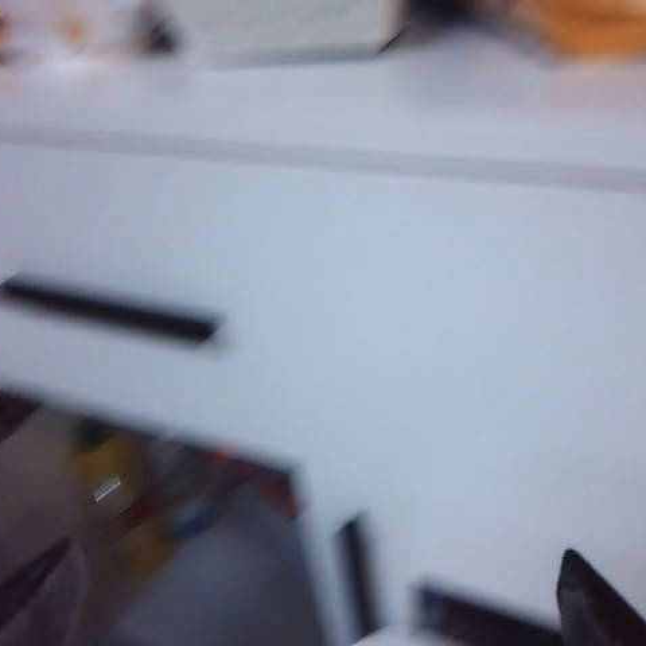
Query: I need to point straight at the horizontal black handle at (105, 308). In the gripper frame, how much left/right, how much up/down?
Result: The gripper should go 5.4 in left and 3.2 in down.
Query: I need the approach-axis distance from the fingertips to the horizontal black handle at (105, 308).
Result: 8.4 in.
